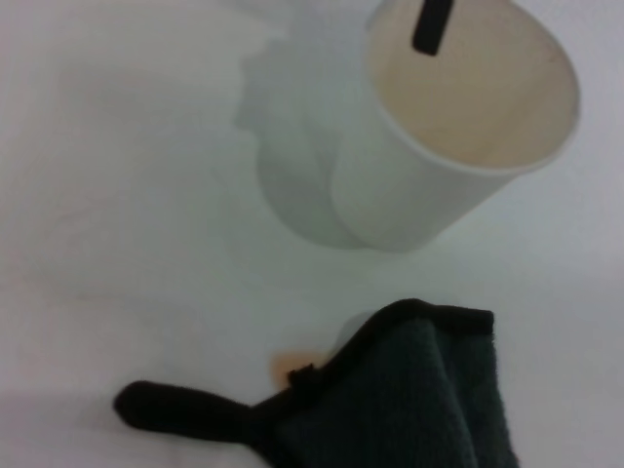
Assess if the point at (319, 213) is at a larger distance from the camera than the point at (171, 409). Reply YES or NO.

YES

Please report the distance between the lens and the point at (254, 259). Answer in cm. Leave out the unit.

22.8

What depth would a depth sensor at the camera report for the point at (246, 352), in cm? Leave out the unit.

21.3

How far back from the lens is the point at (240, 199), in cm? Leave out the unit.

23.7

